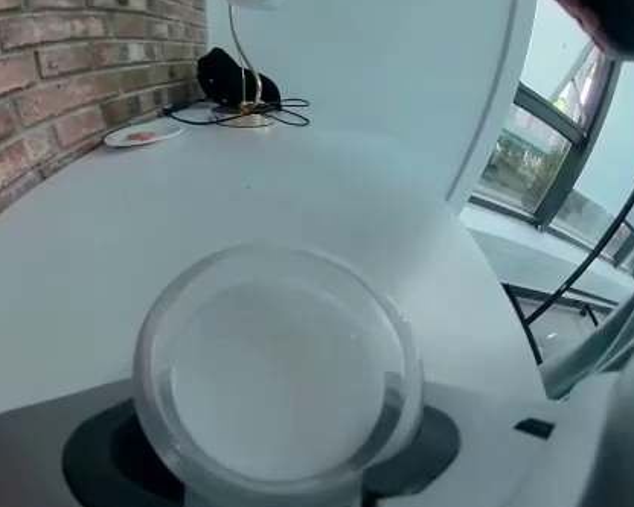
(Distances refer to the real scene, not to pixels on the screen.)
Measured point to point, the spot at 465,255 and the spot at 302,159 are 25.0 centimeters apart.
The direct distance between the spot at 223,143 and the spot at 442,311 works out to 37.7 centimeters.
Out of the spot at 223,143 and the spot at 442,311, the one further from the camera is the spot at 223,143.
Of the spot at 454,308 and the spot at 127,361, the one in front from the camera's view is the spot at 127,361.
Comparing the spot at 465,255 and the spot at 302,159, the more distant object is the spot at 302,159.
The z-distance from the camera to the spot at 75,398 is 6.5 centimeters.
